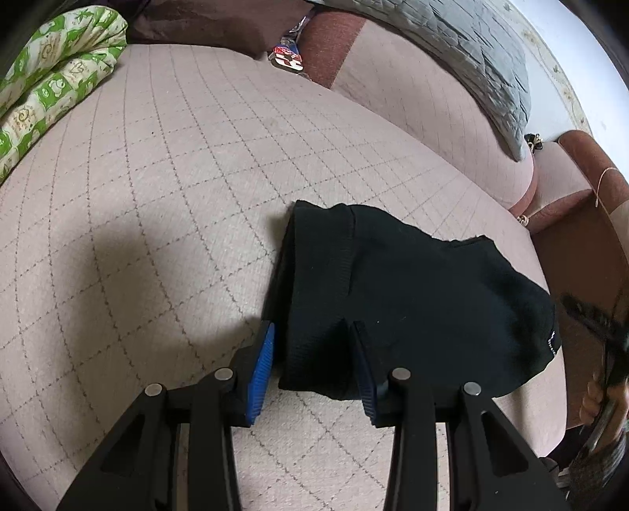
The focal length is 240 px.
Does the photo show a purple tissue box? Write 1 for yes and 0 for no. 0
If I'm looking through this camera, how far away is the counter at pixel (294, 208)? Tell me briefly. This photo doesn't show any counter.
